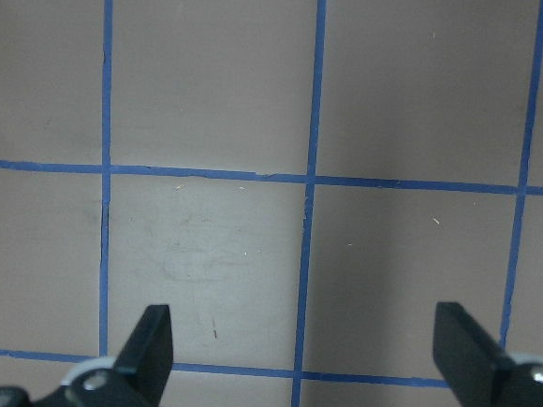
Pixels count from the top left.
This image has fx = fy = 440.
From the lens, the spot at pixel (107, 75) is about 50 cm away.
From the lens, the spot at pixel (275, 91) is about 50 cm away.
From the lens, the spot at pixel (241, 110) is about 50 cm away.
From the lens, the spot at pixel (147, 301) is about 53 cm away.
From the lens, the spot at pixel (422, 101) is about 49 cm away.
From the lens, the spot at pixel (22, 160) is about 51 cm away.
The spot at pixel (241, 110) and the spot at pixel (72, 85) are 20 cm apart.
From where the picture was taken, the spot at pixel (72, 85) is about 50 cm away.
